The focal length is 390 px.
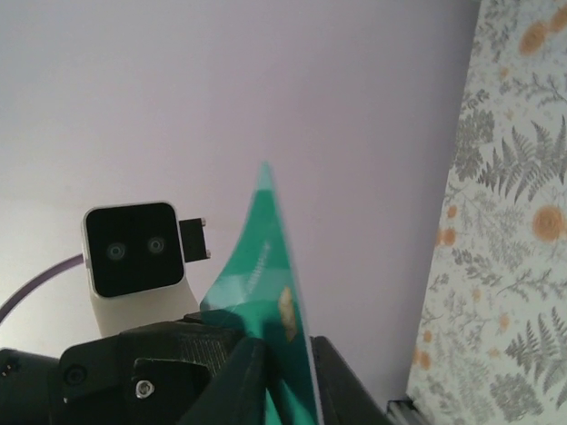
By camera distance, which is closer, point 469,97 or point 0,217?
point 0,217

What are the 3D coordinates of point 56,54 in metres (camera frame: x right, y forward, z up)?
(-0.316, 0.540, 0.220)

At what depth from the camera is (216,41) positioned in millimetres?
577

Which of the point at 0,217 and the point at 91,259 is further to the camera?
the point at 0,217

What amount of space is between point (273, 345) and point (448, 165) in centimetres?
65.1

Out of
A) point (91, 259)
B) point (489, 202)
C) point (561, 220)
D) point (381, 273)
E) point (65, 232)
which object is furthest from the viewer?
point (381, 273)

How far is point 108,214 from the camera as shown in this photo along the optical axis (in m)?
0.18

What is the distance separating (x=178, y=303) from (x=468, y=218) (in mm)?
496

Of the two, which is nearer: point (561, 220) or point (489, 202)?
point (561, 220)

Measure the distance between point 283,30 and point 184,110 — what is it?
0.633ft

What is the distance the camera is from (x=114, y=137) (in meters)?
0.56

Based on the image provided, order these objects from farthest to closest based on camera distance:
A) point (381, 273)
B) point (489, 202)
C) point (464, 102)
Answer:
point (381, 273)
point (464, 102)
point (489, 202)

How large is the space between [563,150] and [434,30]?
31.5cm

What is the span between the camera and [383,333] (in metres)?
0.68

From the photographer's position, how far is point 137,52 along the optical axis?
55.9cm

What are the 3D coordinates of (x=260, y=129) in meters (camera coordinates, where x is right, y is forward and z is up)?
(-0.036, 0.604, 0.128)

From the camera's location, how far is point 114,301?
177mm

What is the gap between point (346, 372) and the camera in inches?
2.81

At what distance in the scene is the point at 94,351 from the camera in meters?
0.15

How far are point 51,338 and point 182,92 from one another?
414 mm

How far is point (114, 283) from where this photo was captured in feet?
0.58

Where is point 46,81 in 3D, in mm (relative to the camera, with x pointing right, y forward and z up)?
(-331, 541, 183)

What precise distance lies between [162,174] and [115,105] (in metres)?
0.12
